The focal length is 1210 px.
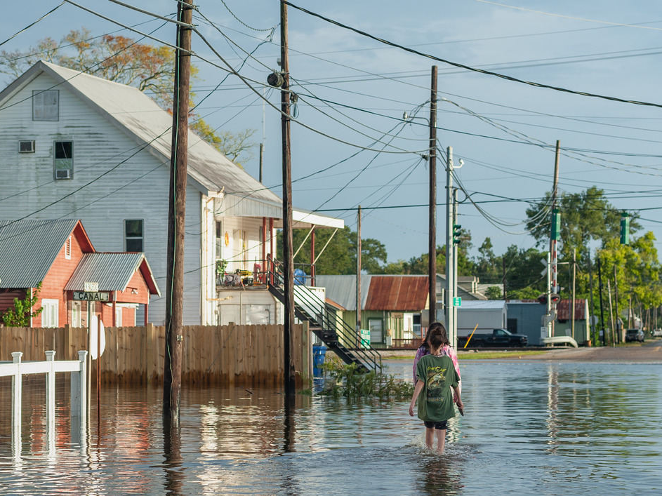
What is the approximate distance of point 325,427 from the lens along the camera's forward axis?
67.1ft

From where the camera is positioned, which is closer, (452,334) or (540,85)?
(540,85)

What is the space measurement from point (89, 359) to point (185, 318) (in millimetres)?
22881

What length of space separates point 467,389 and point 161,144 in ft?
54.4

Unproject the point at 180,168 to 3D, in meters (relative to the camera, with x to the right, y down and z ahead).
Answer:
(-2.57, -1.36, 20.65)

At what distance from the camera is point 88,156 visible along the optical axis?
44.1 meters

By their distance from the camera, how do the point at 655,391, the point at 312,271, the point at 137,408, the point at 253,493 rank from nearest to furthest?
the point at 253,493
the point at 137,408
the point at 655,391
the point at 312,271

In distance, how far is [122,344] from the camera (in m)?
33.6

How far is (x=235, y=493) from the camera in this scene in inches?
478

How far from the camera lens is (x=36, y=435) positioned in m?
18.4

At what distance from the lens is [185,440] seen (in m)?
17.8

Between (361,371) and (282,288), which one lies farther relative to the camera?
(282,288)

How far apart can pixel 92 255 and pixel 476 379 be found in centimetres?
1370

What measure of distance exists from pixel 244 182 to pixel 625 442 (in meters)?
33.7

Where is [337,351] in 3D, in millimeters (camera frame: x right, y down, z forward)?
(196, 3259, 38266)

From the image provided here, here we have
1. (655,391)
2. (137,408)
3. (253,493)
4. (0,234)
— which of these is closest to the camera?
(253,493)

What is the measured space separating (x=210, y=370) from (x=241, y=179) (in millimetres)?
18378

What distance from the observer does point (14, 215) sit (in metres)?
44.4

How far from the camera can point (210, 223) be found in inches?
1722

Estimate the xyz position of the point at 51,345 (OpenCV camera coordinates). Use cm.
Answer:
(-794, 277, 3396)

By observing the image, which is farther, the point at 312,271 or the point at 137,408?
the point at 312,271

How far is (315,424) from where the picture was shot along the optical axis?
21.1 meters

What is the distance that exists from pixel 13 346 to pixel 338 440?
18913 mm
